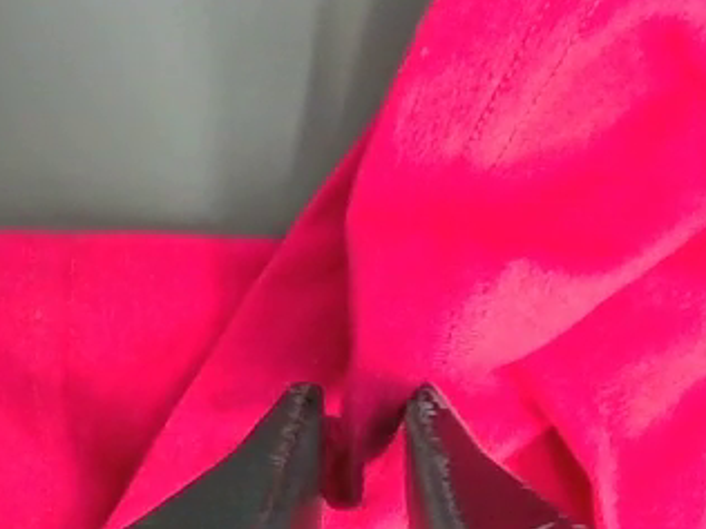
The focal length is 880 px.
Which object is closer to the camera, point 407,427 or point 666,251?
point 407,427

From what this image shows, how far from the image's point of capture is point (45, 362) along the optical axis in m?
0.147

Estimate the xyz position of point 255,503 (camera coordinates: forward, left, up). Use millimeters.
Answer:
(92, 10, -26)

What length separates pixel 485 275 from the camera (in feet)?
0.478

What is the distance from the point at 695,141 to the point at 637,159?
1.2cm

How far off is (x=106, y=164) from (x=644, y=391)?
4.21 inches

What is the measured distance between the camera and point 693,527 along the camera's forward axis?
0.171 meters

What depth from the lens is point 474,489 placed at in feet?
0.315

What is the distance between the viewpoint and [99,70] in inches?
5.75

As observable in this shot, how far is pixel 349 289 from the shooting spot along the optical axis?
0.150 meters

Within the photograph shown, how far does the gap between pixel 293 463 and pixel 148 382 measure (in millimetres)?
54

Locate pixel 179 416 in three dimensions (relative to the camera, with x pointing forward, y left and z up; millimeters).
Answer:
(149, 30, -26)

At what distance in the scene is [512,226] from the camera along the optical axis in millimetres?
150

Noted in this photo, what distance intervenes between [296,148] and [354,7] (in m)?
0.027

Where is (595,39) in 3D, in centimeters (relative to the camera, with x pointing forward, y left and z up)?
(14.5, -4.0, 3.7)

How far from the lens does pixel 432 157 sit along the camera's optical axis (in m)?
0.146

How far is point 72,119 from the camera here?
14.7 cm

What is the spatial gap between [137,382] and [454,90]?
73 mm
